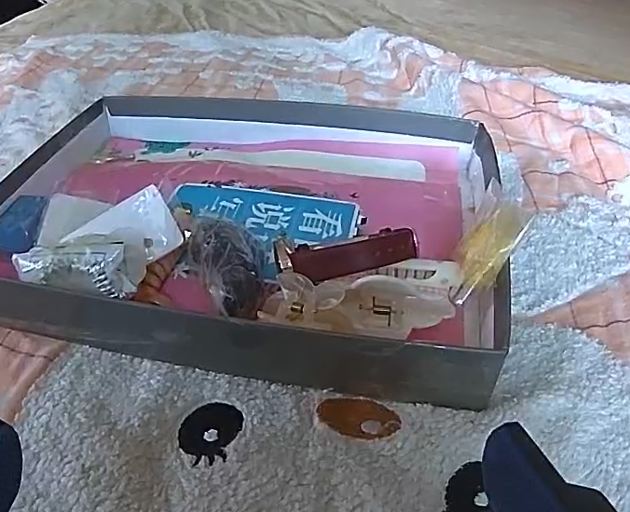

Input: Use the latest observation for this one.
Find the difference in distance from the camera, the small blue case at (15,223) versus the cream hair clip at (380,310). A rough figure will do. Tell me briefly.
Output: Around 2 inches, I think.
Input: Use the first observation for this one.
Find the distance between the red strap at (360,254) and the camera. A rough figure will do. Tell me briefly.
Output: 11 inches or so.
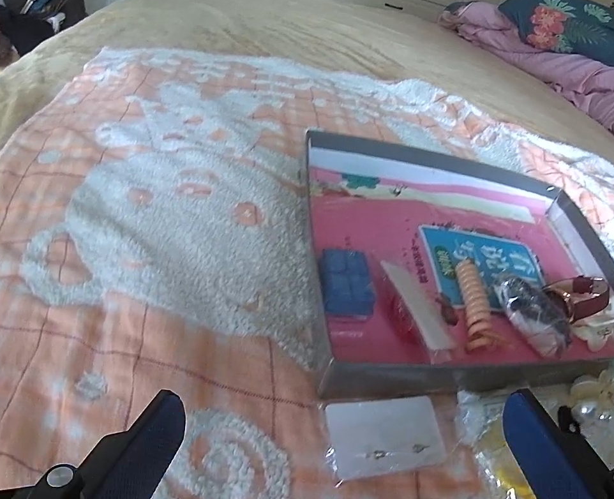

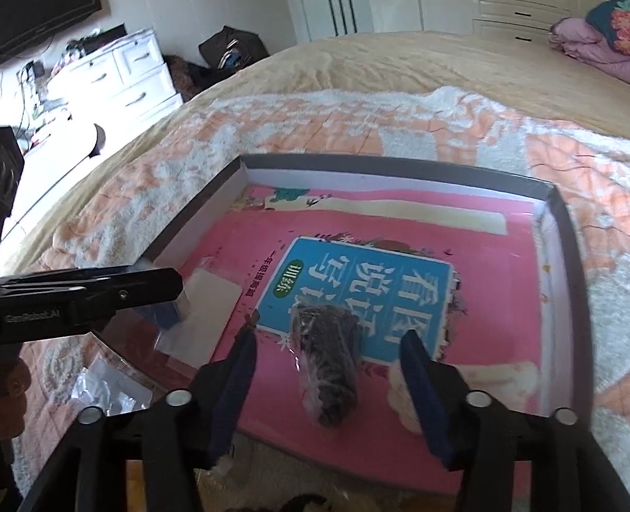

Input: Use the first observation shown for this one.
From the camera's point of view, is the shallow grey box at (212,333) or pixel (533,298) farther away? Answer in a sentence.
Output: I'd go with pixel (533,298).
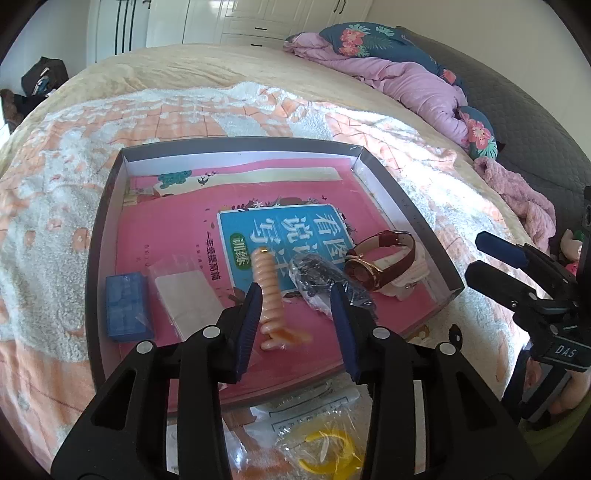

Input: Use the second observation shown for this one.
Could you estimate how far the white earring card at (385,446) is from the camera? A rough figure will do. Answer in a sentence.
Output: I'd say 7 inches.
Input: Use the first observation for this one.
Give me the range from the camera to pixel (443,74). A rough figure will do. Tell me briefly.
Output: Maybe 19 inches.
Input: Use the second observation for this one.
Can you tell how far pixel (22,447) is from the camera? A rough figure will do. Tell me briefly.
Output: Approximately 6 inches.
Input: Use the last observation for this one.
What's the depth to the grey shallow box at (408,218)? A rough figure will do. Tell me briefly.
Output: Around 10 inches.
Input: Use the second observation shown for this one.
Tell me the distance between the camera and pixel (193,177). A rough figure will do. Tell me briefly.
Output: 13 inches, roughly.
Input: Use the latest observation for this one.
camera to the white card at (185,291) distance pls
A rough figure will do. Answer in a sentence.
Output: It's 5 inches away.
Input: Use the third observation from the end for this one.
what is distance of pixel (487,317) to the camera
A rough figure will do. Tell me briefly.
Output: Maybe 10 inches.
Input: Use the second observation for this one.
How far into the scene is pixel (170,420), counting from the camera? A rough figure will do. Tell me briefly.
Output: Roughly 4 inches from the viewpoint.
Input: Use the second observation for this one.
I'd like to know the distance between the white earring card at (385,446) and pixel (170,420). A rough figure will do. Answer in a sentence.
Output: The distance is about 5 inches.
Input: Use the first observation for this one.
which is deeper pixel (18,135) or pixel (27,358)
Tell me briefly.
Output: Pixel (18,135), I'd say.
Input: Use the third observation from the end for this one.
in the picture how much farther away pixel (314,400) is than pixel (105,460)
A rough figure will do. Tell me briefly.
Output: About 5 inches further away.
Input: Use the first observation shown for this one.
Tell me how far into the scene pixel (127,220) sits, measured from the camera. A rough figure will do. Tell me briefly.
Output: 11 inches or so.
